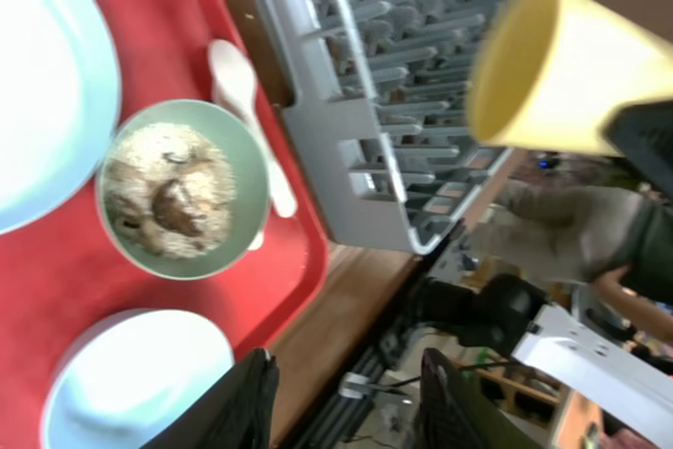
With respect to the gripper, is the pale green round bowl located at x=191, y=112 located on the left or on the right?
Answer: It's left for the pale green round bowl.
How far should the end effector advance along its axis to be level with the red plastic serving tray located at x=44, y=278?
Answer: Approximately 140 millimeters.
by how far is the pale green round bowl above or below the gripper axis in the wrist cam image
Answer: Approximately 20 millimeters up.
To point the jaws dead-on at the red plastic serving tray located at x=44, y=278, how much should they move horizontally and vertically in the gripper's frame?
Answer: Move the gripper 191 millimeters left and 69 millimeters down.
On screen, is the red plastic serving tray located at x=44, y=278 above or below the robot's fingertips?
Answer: The red plastic serving tray located at x=44, y=278 appears above the robot's fingertips in the picture.
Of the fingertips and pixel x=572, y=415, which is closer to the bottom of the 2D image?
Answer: Pixel x=572, y=415 is nearer the bottom of the 2D image than the fingertips.
